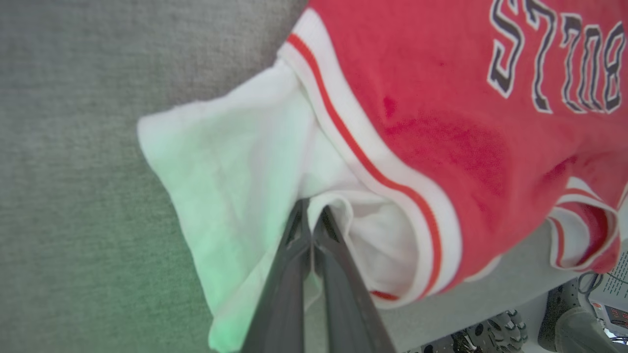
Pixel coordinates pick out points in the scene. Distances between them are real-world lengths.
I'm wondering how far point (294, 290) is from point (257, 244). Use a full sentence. Measured point to point, point (257, 244) and point (294, 290) are 3.6cm apart.
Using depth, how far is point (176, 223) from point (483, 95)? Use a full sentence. Point (483, 95) lies at a distance from point (176, 223) of about 14.9cm.
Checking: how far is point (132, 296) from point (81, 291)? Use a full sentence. Point (132, 296) and point (81, 291) are 1.6cm apart.
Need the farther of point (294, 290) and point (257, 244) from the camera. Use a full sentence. When point (294, 290) and point (257, 244) are compared by camera distance, the farther is point (257, 244).
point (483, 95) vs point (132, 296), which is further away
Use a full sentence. Of the two, point (483, 95) and point (132, 296), the farther is point (483, 95).
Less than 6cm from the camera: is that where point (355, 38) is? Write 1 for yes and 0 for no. 0
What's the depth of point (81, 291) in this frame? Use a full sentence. Relative to the camera, point (81, 291) sits at a depth of 7.7cm.
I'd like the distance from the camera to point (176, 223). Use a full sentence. The estimated depth of point (176, 223) from the camera is 8.4cm.
